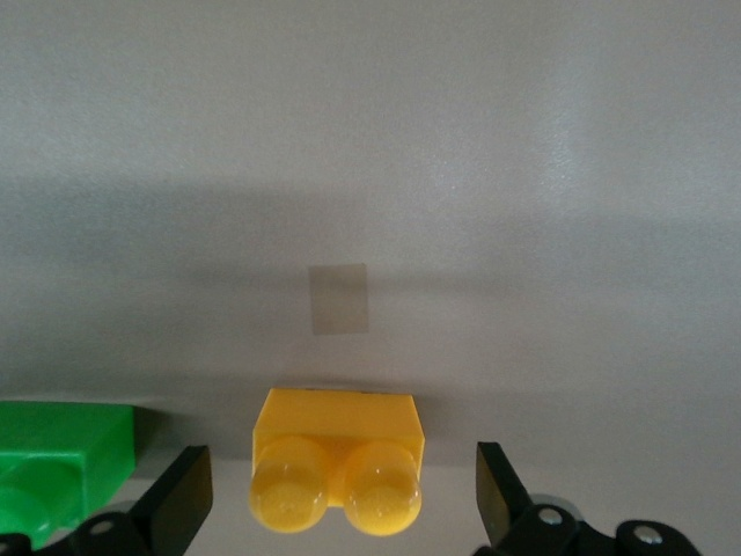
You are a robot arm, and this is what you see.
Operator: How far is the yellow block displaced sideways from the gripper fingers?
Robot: Something like 6 mm left.
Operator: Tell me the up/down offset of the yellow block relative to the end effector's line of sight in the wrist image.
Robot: Shift 3 mm up to line up.
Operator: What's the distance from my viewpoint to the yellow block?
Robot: The camera is 163 mm from the yellow block.
